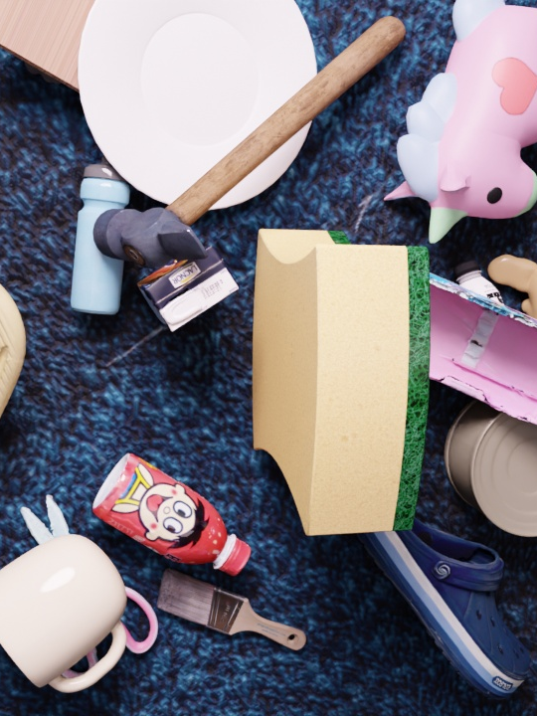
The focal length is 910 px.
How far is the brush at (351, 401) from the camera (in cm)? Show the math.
Opposite edges: (340, 232), (340, 534)
Physical size across the view ≈ 23.4 cm
Size in pixels = 534 - 232 = 302 px
Distance = focal length * physical size / size in pixels = 910 * 23.4 / 302 = 70.5 cm
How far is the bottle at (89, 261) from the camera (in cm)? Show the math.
Opposite edges: (106, 163), (92, 314)
Physical size across the view ≈ 12.4 cm
Size in pixels = sqrt((106 - 92)^2 + (314 - 163)^2) = 152 px
Distance = focal length * physical size / size in pixels = 910 * 12.4 / 152 = 74.2 cm
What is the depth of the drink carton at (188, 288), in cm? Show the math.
Opposite edges: (152, 309), (224, 263)
Physical size across the view ≈ 6.8 cm
Size in pixels = sqrt((224 - 152)^2 + (309 - 263)^2) = 85 px
Distance = focal length * physical size / size in pixels = 910 * 6.8 / 85 = 72.8 cm
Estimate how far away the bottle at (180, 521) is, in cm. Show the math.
Opposite edges: (105, 480), (246, 563)
Physical size across the view ≈ 14.2 cm
Size in pixels = sqrt((246 - 105)^2 + (563 - 480)^2) = 164 px
Distance = focal length * physical size / size in pixels = 910 * 14.2 / 164 = 78.8 cm
